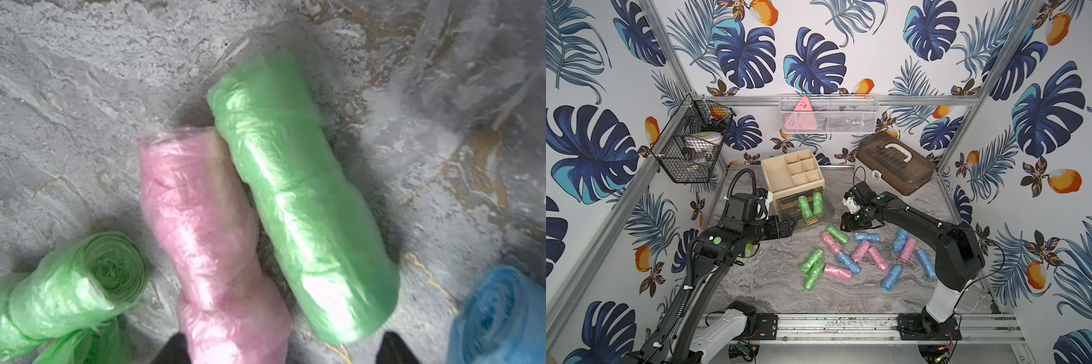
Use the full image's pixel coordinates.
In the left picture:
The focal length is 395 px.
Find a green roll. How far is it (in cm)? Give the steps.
Pixel: (303, 196)
Opposite edges: (245, 62), (369, 335)
Size in the image = sqrt((369 - 245)^2 + (335 - 62)^2) = 300 px
Physical size: about 9.9 cm
Distance from the camera = focal length * physical size / size in the image = 395 * 9.9 / 300 = 13.0 cm
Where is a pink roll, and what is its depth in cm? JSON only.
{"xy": [216, 264], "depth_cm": 15.6}
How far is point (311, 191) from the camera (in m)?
0.139
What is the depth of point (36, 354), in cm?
24.9
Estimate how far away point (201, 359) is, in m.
0.158
